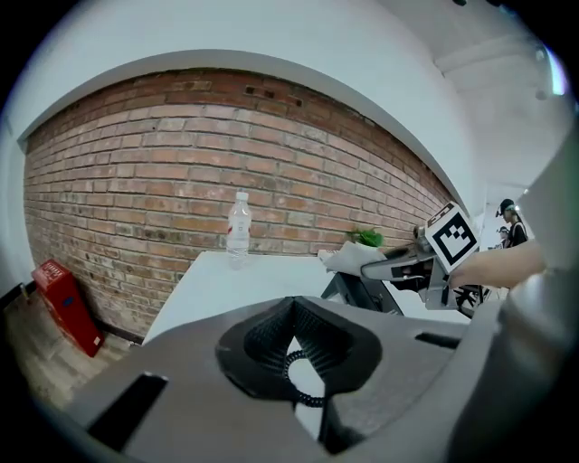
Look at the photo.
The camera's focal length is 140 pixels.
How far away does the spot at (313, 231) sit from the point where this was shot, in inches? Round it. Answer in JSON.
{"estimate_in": 23}
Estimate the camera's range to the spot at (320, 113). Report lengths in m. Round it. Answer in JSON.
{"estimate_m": 0.46}
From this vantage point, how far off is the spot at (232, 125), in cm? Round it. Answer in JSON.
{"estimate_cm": 39}
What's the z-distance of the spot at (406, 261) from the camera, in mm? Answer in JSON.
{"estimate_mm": 166}
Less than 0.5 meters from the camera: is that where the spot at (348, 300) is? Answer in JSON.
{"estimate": true}
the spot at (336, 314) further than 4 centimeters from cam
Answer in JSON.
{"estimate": true}
